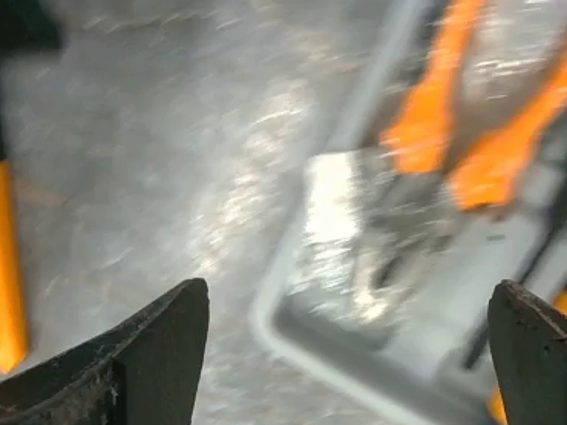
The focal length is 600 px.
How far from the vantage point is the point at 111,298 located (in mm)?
266

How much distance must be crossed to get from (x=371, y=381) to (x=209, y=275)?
0.079 meters

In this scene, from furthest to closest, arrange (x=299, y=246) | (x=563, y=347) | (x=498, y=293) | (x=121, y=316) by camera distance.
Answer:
(x=121, y=316) → (x=299, y=246) → (x=498, y=293) → (x=563, y=347)

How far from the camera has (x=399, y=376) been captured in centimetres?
22.4

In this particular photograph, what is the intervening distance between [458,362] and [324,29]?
0.436ft

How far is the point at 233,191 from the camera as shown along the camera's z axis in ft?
0.791

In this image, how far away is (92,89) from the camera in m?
0.250

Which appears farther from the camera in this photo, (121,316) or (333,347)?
(121,316)

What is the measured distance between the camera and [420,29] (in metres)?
0.186

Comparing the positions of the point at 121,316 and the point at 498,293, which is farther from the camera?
the point at 121,316

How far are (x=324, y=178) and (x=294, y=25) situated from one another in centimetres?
6.1

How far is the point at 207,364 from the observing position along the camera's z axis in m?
0.260

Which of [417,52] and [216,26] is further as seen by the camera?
[216,26]

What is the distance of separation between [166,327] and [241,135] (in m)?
0.128

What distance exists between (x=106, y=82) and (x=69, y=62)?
1.7 centimetres

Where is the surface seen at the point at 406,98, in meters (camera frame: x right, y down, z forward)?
(0.040, -0.037, 0.192)

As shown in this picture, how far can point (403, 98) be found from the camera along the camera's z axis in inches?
7.59

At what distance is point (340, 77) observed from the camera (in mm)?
221

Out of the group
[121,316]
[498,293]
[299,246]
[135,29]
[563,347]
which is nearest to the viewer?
[563,347]

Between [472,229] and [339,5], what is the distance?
3.67 inches

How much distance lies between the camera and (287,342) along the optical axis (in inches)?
8.70

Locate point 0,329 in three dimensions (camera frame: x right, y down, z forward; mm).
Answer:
(-121, 50, 272)

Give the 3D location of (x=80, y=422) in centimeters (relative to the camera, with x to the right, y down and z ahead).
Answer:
(-2.7, 2.8, 8.3)
